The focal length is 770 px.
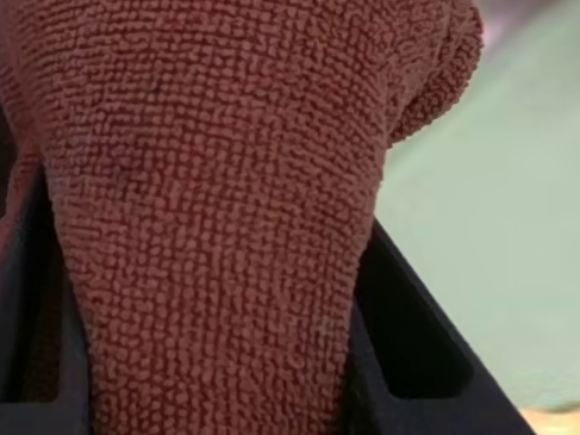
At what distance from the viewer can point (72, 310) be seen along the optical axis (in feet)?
0.265

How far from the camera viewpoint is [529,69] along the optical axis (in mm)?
379

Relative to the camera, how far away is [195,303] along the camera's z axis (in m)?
0.076

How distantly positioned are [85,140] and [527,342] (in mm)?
284

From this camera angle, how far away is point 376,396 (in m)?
0.079

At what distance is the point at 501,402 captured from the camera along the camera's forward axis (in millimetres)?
81

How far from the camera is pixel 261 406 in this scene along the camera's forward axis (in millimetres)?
77

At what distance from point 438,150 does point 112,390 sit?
0.299 meters

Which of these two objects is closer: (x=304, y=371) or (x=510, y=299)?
(x=304, y=371)

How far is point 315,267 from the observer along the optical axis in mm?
81

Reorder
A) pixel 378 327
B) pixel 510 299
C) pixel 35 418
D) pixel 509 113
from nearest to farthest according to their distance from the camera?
pixel 35 418, pixel 378 327, pixel 510 299, pixel 509 113

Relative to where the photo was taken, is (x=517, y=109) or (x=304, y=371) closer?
(x=304, y=371)

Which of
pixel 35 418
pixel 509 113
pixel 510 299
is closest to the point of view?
pixel 35 418

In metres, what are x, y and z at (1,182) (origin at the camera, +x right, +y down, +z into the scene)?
(-0.123, -0.015, 0.313)

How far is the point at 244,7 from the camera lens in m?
0.080

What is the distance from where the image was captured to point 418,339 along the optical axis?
0.292 feet

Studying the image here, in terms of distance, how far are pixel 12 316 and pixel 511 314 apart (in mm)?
283

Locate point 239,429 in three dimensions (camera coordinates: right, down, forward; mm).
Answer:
(-5, 21, 76)

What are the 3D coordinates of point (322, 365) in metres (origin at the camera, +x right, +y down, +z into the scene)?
(0.003, 0.015, 0.081)

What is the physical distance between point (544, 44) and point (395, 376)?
0.328 m

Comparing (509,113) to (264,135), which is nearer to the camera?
(264,135)

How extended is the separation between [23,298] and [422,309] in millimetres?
45
